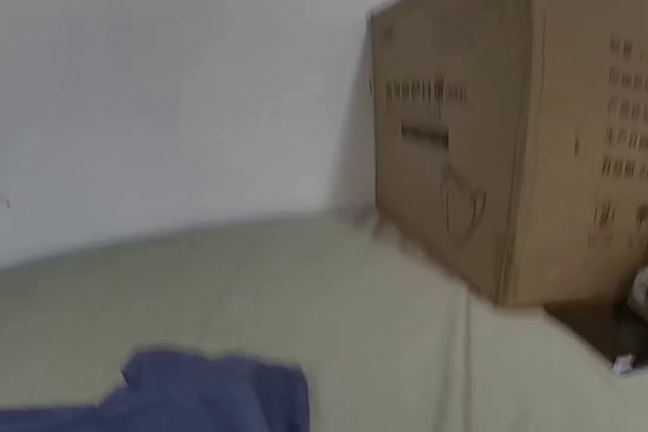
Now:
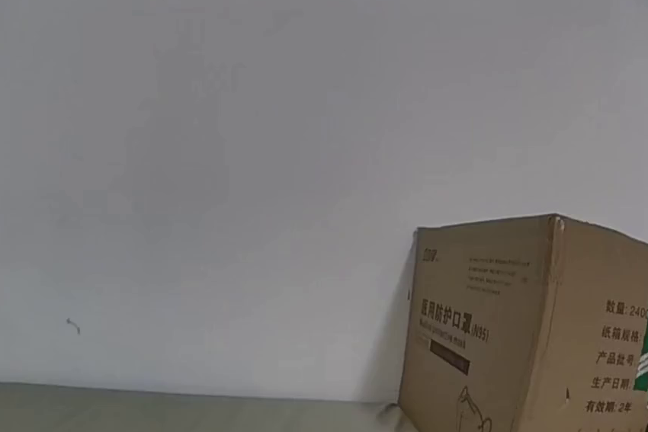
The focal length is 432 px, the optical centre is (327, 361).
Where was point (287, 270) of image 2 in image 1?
[224, 78]
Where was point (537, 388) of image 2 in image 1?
[538, 138]
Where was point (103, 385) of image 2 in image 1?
[48, 254]
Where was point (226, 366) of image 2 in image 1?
[173, 198]
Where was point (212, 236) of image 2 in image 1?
[132, 60]
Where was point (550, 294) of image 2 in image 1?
[538, 21]
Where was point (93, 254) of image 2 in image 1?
[7, 118]
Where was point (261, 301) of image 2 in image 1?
[199, 117]
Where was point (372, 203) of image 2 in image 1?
out of view
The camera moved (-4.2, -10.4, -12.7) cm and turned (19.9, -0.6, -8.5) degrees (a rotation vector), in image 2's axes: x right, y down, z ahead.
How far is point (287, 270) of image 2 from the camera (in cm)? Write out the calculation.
Same point in image 1: (224, 78)
Lens distortion: too large to triangulate
Depth by eye ≈ 111.7 cm
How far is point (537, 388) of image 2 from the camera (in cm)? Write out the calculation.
Same point in image 1: (538, 138)
Lens distortion: too large to triangulate
Depth by eye ≈ 61.2 cm
